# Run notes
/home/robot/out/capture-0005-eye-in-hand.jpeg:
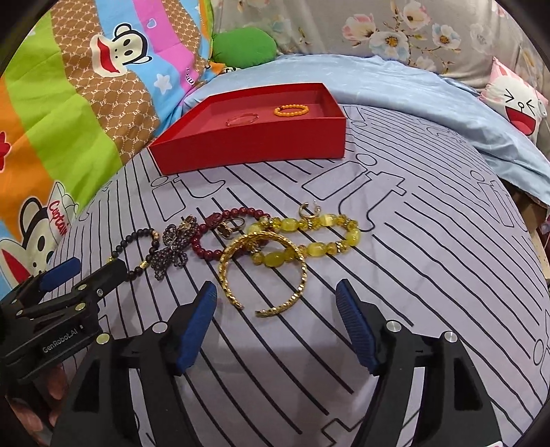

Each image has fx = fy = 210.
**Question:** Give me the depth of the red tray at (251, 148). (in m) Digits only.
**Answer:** 0.225

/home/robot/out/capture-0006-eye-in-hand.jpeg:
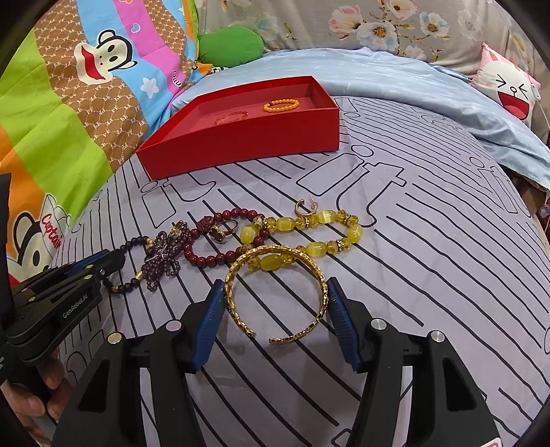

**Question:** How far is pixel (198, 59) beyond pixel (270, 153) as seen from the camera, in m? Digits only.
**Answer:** 0.501

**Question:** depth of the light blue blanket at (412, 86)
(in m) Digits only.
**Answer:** 0.326

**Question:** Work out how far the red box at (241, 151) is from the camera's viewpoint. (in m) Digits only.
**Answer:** 0.217

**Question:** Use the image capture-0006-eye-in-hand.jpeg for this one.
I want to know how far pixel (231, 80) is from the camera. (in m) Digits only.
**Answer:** 0.444

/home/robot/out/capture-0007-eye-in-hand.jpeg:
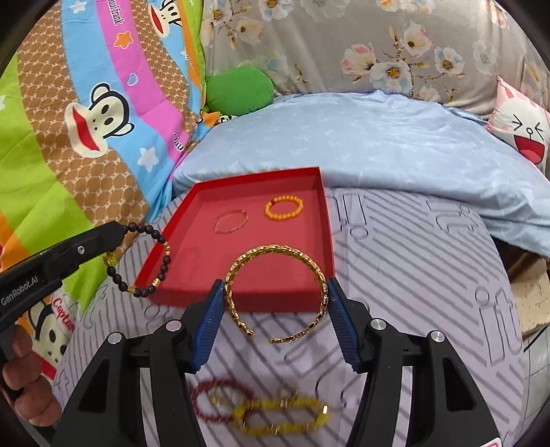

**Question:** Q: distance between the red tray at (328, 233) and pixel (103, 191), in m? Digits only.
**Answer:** 0.435

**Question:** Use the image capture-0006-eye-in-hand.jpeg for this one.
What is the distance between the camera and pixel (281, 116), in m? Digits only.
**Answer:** 0.184

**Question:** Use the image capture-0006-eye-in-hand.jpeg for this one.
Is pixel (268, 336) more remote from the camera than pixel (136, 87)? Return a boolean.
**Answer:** false

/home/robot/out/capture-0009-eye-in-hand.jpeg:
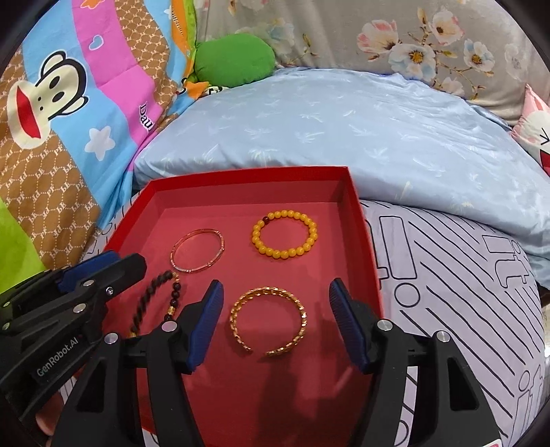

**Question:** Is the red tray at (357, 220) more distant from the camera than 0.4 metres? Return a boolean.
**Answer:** false

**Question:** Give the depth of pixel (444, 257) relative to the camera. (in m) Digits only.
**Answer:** 0.168

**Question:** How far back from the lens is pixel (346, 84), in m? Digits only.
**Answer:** 0.554

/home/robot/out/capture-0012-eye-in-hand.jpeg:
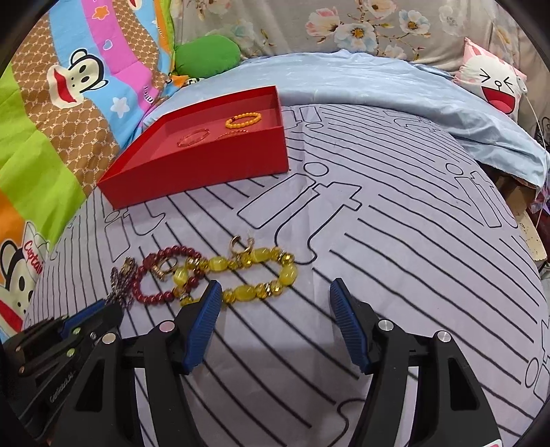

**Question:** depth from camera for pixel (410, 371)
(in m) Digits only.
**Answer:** 0.082

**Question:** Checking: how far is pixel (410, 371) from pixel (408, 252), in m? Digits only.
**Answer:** 0.082

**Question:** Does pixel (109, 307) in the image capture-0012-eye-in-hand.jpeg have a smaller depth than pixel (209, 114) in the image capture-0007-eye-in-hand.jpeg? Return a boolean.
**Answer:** true

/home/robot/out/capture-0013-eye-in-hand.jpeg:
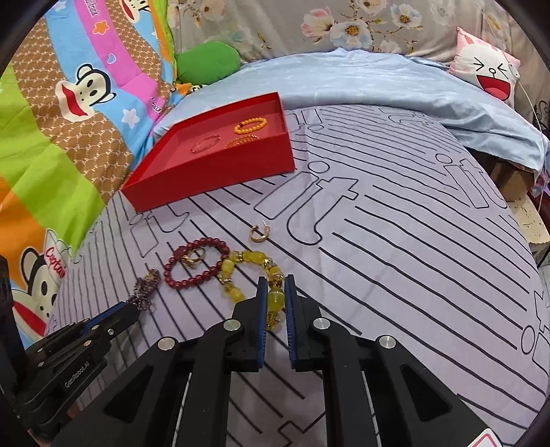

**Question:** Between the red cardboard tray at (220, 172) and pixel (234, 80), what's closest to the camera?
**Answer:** red cardboard tray at (220, 172)

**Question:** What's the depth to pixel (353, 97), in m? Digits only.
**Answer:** 0.349

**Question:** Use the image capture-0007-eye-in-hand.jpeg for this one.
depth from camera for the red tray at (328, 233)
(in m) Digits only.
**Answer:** 0.242

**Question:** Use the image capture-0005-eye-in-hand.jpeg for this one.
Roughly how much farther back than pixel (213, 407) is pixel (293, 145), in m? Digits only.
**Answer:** 0.129

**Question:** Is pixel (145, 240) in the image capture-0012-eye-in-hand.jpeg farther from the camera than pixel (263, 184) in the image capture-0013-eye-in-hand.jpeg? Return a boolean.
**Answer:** false

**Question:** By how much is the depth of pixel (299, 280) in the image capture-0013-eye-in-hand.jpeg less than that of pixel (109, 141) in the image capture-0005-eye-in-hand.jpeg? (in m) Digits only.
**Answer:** 0.139

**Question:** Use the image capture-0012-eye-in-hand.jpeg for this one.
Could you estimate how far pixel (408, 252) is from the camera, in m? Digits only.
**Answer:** 0.130

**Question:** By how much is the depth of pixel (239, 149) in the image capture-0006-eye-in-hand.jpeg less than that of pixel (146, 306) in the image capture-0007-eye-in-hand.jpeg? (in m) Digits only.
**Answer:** 0.037

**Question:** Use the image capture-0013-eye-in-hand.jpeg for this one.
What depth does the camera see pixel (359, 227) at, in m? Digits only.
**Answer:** 0.173

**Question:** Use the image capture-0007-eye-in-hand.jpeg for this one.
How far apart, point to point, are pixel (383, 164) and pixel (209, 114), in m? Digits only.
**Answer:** 0.706

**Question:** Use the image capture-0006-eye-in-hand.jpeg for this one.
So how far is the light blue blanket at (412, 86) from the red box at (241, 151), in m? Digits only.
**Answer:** 0.442

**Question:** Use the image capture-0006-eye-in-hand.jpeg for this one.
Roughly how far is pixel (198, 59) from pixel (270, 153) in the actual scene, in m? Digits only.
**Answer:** 0.963

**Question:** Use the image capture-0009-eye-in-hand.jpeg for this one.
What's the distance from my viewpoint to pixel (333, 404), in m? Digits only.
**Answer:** 0.106

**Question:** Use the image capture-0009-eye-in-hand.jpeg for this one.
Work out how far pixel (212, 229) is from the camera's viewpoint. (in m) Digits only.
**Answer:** 0.228

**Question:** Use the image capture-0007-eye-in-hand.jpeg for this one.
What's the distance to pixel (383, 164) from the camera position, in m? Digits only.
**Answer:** 0.356

